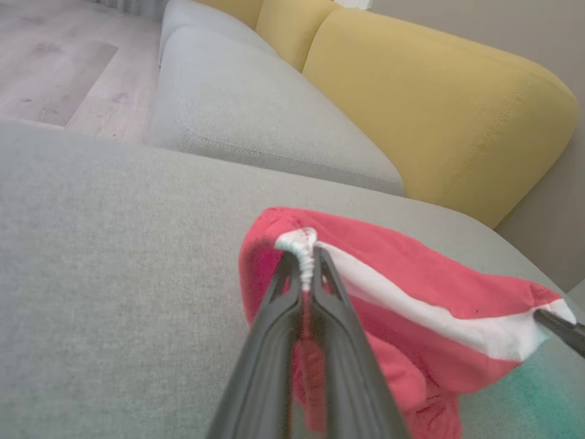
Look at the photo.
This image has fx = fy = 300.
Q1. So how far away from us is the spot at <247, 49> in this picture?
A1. About 116.8 centimetres.

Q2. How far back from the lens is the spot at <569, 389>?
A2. About 26.2 centimetres.

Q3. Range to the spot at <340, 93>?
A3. About 115.9 centimetres.

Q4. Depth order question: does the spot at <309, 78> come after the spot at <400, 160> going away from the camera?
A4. Yes.

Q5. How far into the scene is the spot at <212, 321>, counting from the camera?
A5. About 18.3 centimetres.

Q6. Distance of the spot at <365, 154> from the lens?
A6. About 70.9 centimetres.

